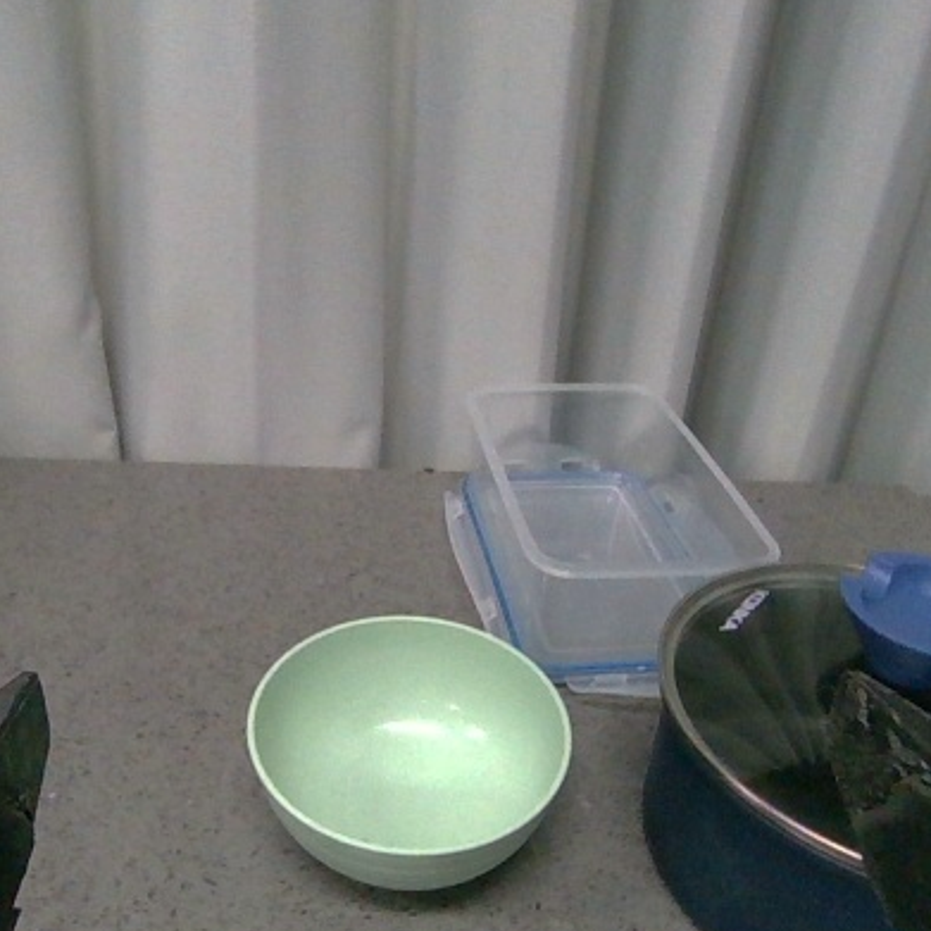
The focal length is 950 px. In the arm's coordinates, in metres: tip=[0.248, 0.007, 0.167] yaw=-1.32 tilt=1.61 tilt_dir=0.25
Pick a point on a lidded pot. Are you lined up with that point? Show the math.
Lidded pot: at (746, 853)
Spot straight below the gripper: below the image
Error right in the image ≈ 0.135 m
Error up in the image ≈ 0.160 m
Image right, in the arm's axes = (cos(yaw), sin(yaw)) = (cos(-1.32), sin(-1.32)) = (0.248, -0.969)
Image up, in the arm's axes = (-sin(yaw), cos(yaw)) = (0.969, 0.248)
Move = error right · image right + error up · image up = 0.135 · (0.248, -0.969) + 0.160 · (0.969, 0.248) = (0.189, -0.091) m
New position = tip + move = (0.248, 0.007) + (0.189, -0.091) = (0.437, -0.084) m
Length of the move = √(0.189² + (-0.091)²) = 0.210 m
Lined up (within 0.02 m)? 0.210 ≥ 0.02, so no
